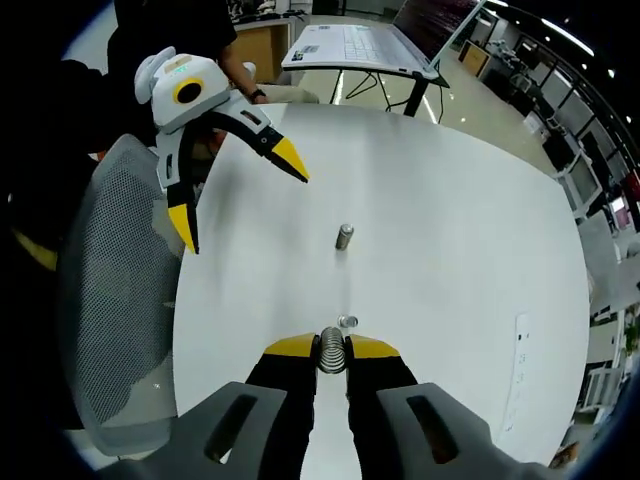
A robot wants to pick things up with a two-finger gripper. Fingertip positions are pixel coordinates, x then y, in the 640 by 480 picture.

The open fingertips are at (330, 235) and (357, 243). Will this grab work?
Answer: Yes

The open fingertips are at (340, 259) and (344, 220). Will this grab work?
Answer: Yes

